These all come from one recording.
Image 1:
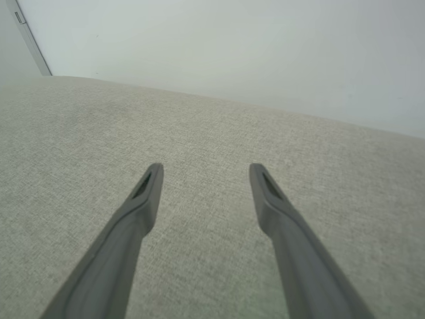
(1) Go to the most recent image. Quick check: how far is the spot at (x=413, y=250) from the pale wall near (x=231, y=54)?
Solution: 41.7 centimeters
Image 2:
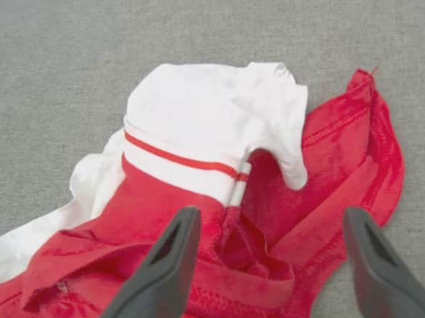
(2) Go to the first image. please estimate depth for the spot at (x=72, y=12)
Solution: 55.8 centimeters
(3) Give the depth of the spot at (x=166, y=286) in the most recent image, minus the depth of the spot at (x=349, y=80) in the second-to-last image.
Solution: -28.9 centimeters
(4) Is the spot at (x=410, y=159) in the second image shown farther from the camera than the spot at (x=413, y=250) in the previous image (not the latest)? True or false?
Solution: true
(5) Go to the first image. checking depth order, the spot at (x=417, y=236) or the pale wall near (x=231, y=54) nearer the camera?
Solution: the spot at (x=417, y=236)
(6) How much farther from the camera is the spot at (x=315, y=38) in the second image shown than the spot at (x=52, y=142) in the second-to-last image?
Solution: 3.8 centimeters
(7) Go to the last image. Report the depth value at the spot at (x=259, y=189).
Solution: 20.7 centimeters
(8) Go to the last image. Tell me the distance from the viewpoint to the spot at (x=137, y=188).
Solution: 17.9 centimeters
